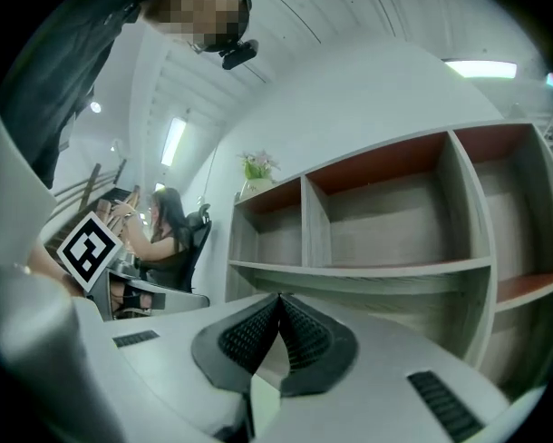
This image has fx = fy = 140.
Tell me the distance from the viewpoint to point column 205, row 130. A rough figure will do. Spell it out.
Answer:
One hundred seventy-five centimetres.
Tell me the distance from the viewpoint to point column 287, row 304. A rough figure will do. Spell it out.
Answer:
Nine centimetres.
Tell me the distance from the viewpoint to point column 197, row 135. A rough figure will do. Spell it out.
Answer:
One hundred eighty-one centimetres.
